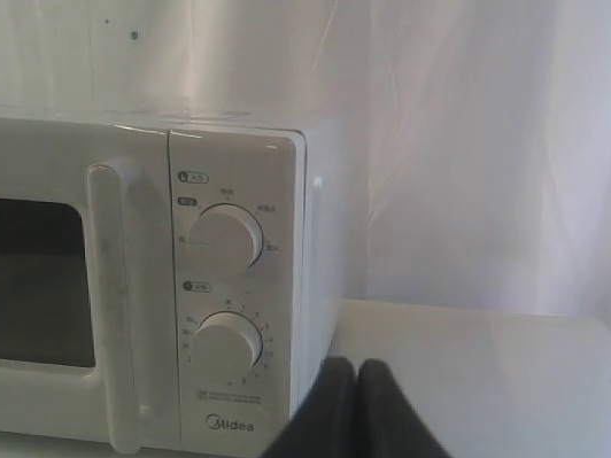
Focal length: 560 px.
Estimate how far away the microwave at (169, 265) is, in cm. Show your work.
Actual size ≈ 23.4 cm
Opposite edges: (169, 447), (170, 121)
Apparent size = √((170 − 169)² + (447 − 121)²) = 326 px
Depth = focal length × actual size ÷ apparent size = 560 × 23.4 ÷ 326 = 40.2 cm
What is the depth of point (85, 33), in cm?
78.1
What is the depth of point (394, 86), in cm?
71.8
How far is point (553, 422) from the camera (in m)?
0.491
